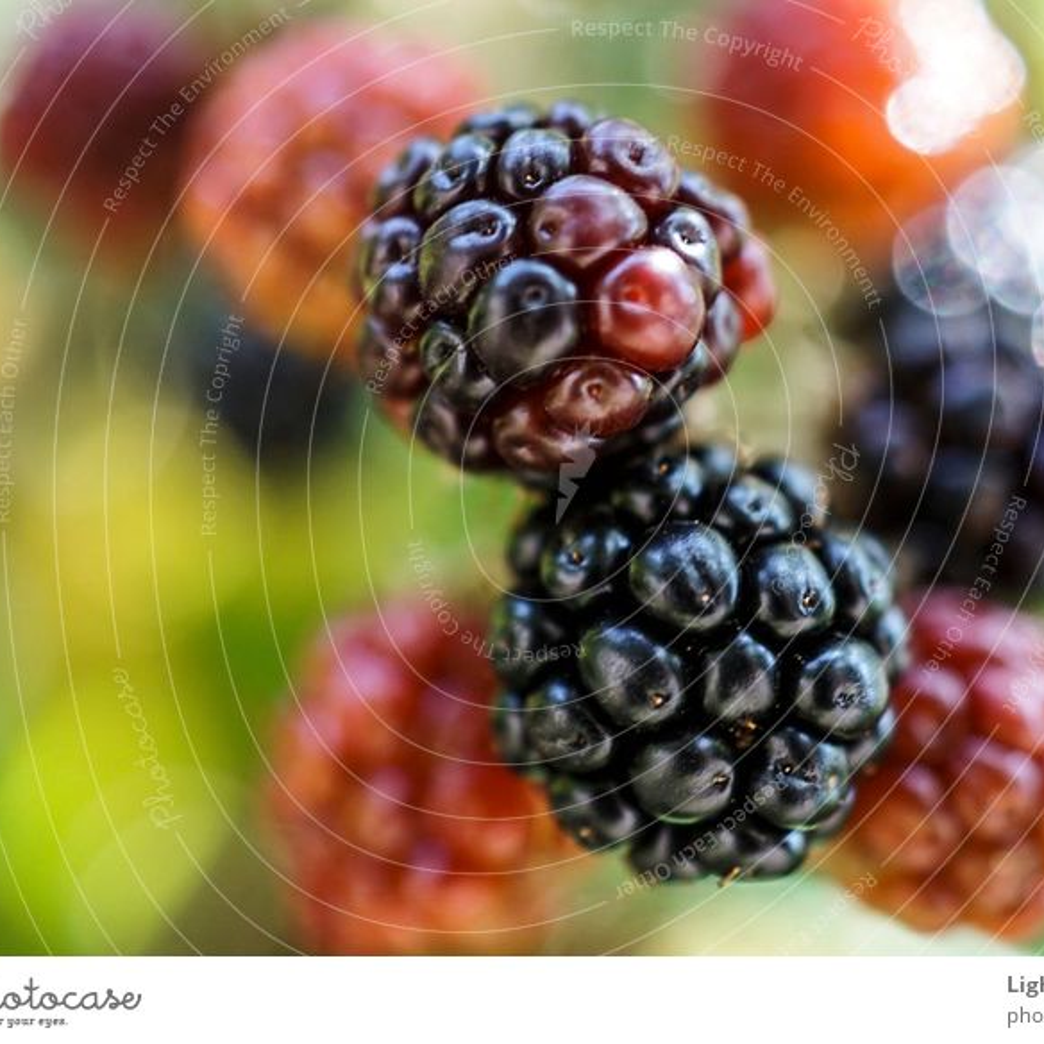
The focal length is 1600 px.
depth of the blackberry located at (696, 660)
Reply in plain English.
Close to 0.074 meters.
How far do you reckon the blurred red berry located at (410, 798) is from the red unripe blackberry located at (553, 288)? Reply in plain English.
0.030 meters
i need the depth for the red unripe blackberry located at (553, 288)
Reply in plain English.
Somewhere near 0.070 meters.
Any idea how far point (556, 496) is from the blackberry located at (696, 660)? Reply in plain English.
Around 0.010 meters.
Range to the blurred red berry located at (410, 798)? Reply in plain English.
Somewhere near 0.086 meters.
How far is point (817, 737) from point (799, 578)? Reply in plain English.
My estimate is 0.007 meters.
